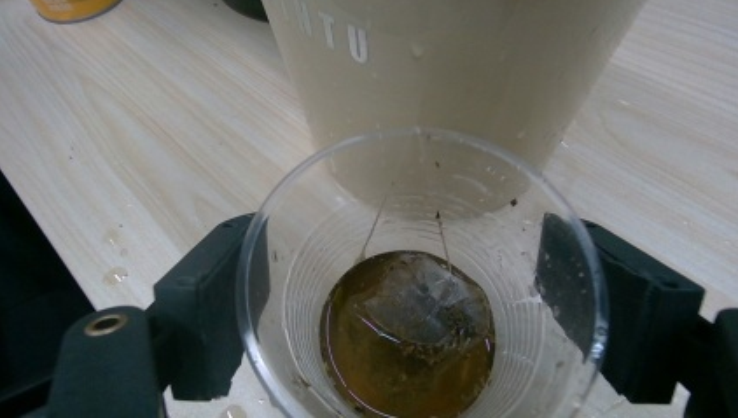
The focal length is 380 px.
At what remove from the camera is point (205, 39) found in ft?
0.897

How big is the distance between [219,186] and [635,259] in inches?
7.39

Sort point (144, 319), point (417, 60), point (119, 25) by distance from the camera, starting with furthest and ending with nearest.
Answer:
point (119, 25) → point (417, 60) → point (144, 319)

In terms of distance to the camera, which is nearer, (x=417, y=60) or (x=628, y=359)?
(x=628, y=359)

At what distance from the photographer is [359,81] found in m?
0.120

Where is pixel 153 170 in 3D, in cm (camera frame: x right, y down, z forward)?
(-12.1, -2.2, 21.2)

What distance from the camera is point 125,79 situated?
10.03 inches

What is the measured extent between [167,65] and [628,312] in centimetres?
29.2

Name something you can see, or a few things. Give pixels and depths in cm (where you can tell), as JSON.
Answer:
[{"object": "beige container", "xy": [453, 77], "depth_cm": 10.6}, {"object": "clear cup", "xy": [422, 278]}]

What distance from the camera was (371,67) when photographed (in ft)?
0.369

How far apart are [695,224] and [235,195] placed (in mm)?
227

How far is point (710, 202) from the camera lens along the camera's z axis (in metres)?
0.184

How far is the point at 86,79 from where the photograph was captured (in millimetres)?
257

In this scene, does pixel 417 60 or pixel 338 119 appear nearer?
pixel 417 60

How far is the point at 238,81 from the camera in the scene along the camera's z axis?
24.8cm

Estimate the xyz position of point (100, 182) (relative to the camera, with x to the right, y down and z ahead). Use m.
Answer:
(-0.149, -0.015, 0.209)

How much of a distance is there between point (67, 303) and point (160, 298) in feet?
0.539

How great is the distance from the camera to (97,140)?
22.6cm
